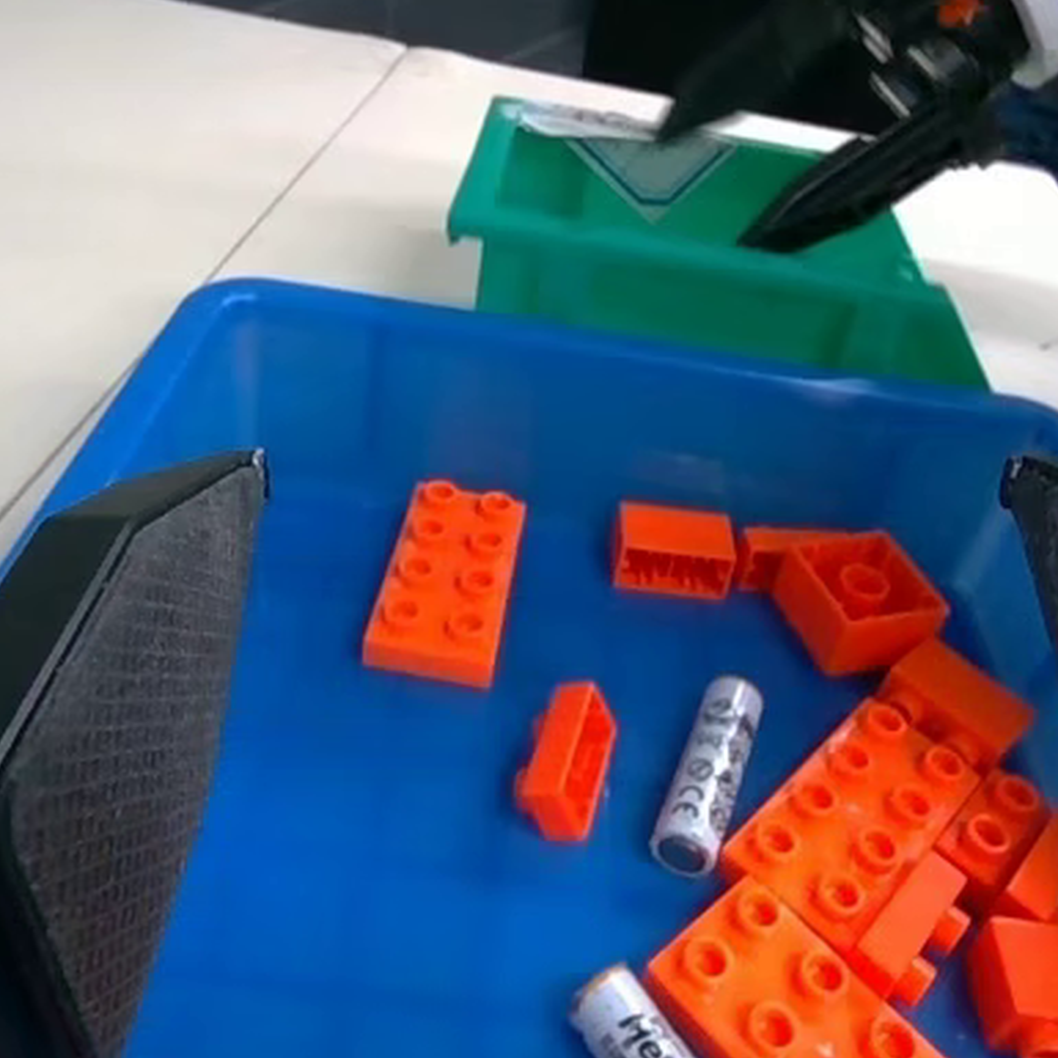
Q1. Which would a vertical shutter slit moving right-to-left across the frame expose first, the orange brick at 443,594 or the battery at 693,820?
A1. The battery

Q2. Put a dot at the midpoint of the battery at 693,820 and the orange brick at 443,594: is the battery at 693,820 to the dot's right or left?
A2. Right

Q3. Suppose a haze effect is added that grows stronger toward the bottom of the picture; which of the battery at 693,820 or the orange brick at 443,594 looks hazier?
A3. The battery

